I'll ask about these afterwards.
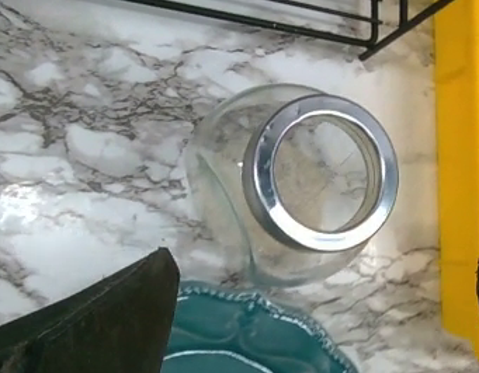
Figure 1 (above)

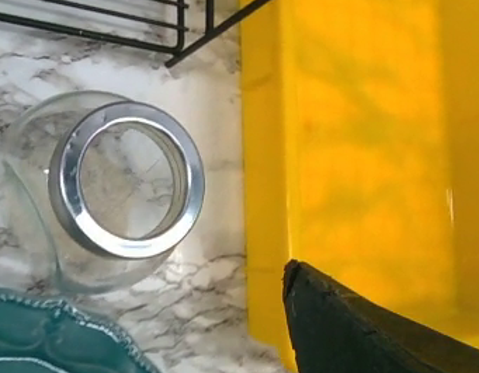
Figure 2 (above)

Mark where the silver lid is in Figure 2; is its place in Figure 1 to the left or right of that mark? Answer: right
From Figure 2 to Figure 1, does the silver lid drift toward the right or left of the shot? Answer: right
